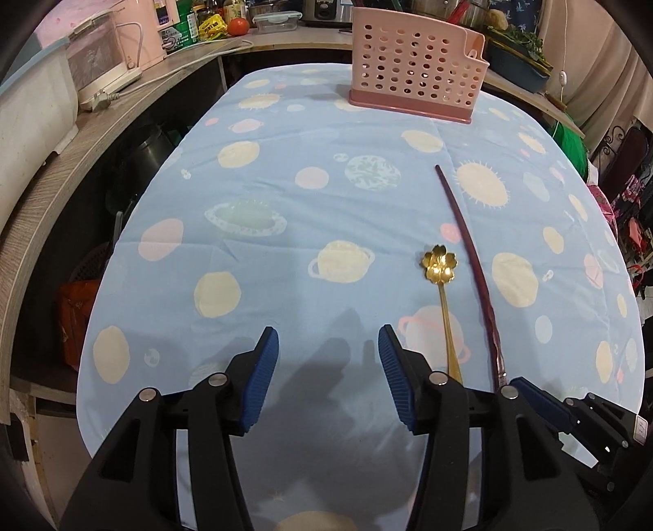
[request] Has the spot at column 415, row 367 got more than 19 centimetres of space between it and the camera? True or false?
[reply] false
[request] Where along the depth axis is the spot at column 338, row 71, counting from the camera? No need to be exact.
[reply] 37 centimetres
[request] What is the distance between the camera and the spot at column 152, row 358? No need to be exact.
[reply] 13 centimetres
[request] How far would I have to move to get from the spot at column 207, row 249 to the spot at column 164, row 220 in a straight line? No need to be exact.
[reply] 6 centimetres
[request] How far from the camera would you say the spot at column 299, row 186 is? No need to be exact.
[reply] 21 centimetres
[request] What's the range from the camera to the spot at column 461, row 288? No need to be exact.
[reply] 16 centimetres
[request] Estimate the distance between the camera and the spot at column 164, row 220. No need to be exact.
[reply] 19 centimetres
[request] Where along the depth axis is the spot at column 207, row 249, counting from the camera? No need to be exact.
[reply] 17 centimetres
